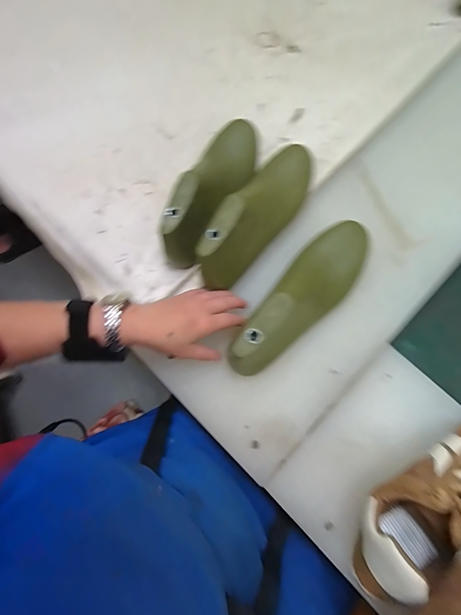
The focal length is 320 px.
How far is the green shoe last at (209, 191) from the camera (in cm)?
45.8
